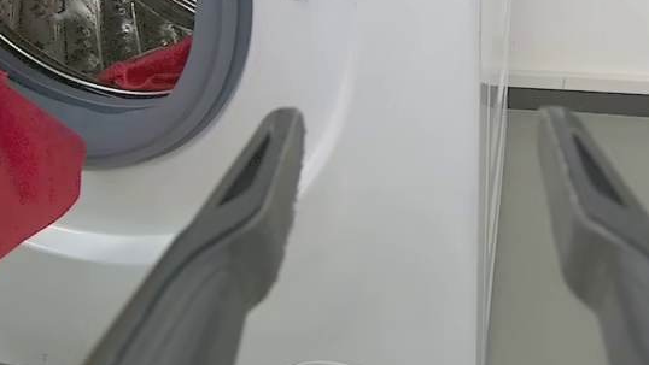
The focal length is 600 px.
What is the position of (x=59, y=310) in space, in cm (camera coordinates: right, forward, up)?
(-23.5, 58.9, -11.1)

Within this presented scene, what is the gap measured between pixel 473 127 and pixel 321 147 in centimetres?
9.8

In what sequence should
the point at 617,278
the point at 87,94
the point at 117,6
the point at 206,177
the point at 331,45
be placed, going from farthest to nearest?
the point at 117,6 > the point at 87,94 > the point at 206,177 > the point at 331,45 > the point at 617,278

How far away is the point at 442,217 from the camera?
372 millimetres

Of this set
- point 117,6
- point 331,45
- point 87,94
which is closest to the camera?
point 331,45

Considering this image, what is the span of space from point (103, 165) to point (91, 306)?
0.536ft

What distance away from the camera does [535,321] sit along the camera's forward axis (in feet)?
2.204

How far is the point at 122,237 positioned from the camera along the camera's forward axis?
0.510m

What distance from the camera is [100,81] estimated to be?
0.548 meters

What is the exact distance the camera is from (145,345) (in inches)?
2.90

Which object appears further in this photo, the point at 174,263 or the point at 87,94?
the point at 87,94

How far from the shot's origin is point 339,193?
0.384m

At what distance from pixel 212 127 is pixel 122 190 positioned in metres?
0.113

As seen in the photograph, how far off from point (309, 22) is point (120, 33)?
19.45 inches

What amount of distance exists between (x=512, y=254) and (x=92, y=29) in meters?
0.583

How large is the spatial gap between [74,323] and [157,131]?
0.267 meters

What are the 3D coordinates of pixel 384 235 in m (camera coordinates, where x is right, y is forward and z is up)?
(0.039, 0.397, -0.034)

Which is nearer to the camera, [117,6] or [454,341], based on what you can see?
[454,341]

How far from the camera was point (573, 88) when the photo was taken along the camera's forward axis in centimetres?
91.4

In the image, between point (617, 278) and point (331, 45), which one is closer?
point (617, 278)

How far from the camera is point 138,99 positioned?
52.1cm

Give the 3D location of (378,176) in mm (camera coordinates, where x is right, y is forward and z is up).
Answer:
(33, 365, 4)

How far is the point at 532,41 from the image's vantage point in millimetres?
894
